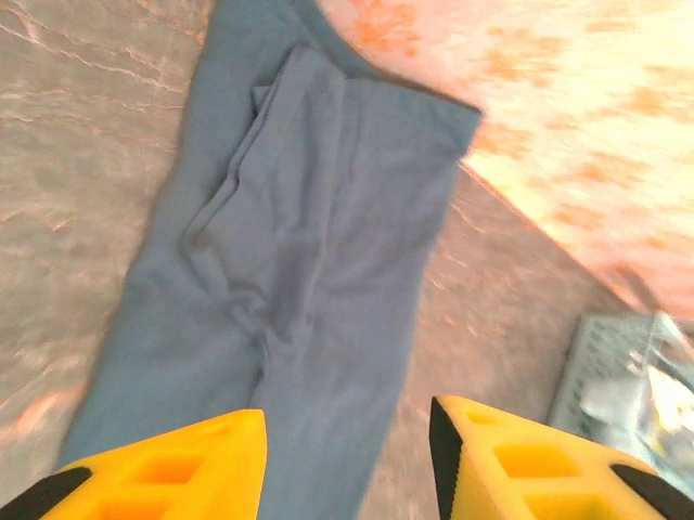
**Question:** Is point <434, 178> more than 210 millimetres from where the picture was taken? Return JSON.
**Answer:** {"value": true}

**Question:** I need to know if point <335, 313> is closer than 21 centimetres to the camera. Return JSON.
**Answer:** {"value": false}

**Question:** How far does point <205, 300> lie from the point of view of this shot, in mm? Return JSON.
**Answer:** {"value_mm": 256}

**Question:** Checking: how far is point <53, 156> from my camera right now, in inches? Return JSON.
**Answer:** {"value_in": 8.3}

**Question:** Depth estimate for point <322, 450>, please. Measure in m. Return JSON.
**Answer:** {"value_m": 0.306}

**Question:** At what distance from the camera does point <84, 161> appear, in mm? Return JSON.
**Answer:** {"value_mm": 219}

